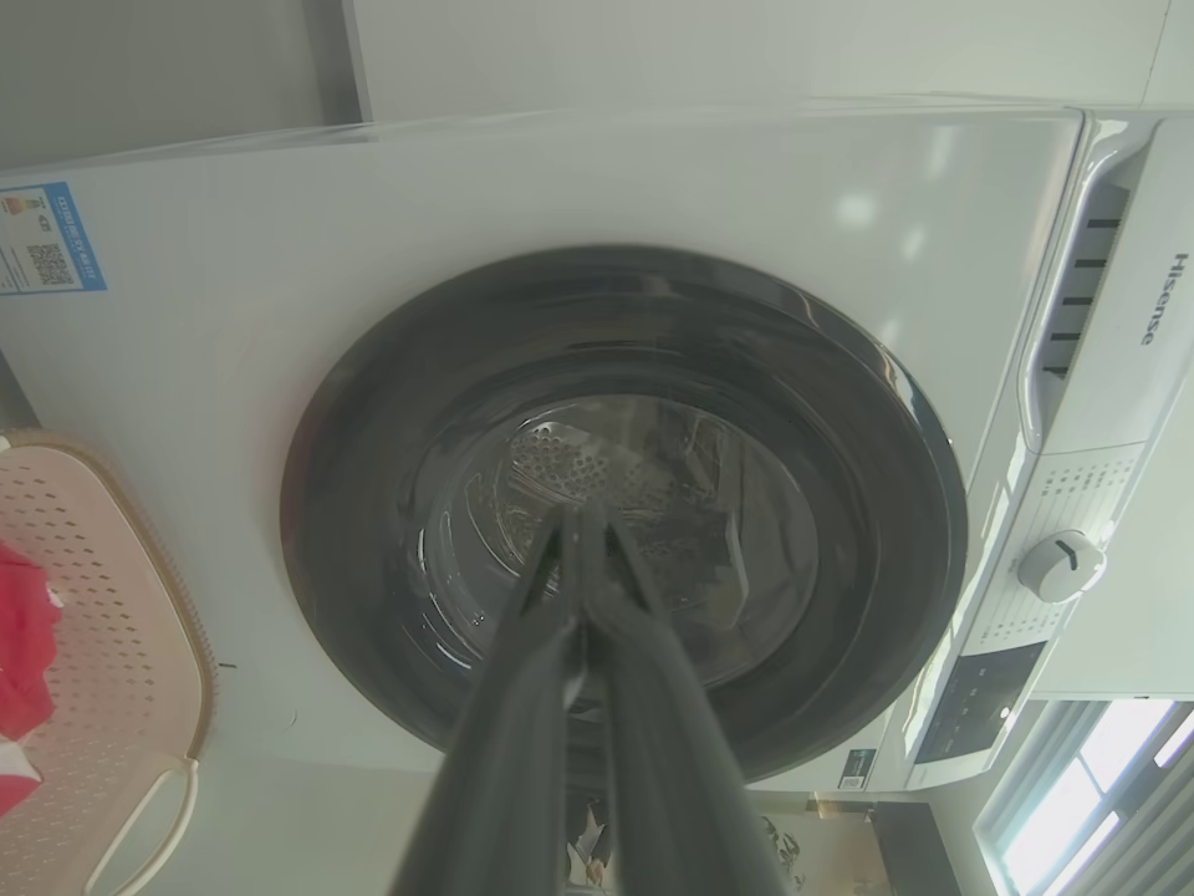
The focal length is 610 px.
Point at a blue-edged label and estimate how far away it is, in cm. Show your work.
Pixel: (20, 238)
Edges: (13, 188), (26, 293)
Size in the image = sqrt((26 - 13)**2 + (293 - 188)**2) = 106 px
Real size ~ 6.8 cm
Depth = focal length * real size / size in the image = 610 * 6.8 / 106 = 39.1 cm
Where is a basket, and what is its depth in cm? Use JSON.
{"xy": [20, 480], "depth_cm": 38.2}
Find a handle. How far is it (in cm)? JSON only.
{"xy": [174, 763], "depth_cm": 46.1}
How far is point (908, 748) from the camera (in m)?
0.572
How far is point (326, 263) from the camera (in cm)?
36.6
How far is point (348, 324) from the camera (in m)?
0.382
